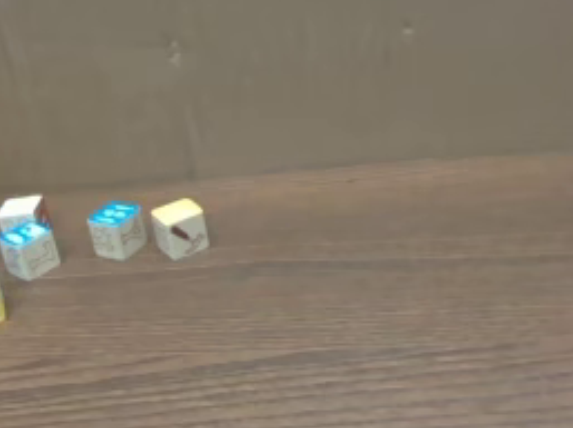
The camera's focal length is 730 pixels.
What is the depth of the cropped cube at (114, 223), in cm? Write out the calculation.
Real size ≈ 4.2 cm
Opposite edges: (109, 204), (125, 258)
Apparent size = √((125 − 109)² + (258 − 204)²) = 56 px
Distance = focal length × real size / apparent size = 730 × 4.2 / 56 = 54.8 cm
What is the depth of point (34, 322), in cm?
47.7
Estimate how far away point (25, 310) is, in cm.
49.4
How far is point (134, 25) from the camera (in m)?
0.61
